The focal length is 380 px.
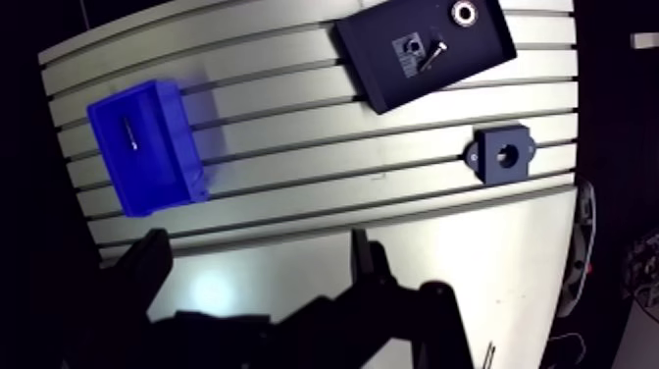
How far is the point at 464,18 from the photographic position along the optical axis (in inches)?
16.60

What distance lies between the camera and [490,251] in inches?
21.91

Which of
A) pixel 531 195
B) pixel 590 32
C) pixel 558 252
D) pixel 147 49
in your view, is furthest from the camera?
pixel 590 32

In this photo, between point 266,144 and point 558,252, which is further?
point 558,252

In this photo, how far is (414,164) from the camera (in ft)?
1.672

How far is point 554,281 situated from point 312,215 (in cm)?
46.7

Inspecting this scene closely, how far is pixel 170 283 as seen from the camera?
1.779 feet

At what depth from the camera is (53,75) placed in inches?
16.64

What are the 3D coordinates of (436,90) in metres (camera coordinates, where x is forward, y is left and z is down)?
(0.445, -0.139, -0.130)

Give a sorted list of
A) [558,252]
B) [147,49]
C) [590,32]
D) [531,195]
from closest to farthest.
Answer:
[147,49] → [531,195] → [558,252] → [590,32]

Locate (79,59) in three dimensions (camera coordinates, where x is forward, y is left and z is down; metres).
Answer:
(0.420, 0.344, -0.190)

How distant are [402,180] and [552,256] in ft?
1.071

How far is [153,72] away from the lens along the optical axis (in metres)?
0.438

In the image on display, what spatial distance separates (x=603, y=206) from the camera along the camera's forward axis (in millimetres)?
1603

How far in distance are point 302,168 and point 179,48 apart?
228mm

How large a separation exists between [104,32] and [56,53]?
0.089m

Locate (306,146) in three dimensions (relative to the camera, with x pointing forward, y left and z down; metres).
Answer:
(0.493, 0.025, -0.063)

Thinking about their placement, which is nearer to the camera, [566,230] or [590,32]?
[566,230]

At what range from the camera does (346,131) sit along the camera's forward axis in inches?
18.96

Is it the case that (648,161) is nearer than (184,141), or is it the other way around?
(184,141)

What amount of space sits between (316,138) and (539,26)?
0.362m

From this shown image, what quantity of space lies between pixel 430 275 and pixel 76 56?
626 mm

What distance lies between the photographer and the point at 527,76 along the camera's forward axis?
0.460 m
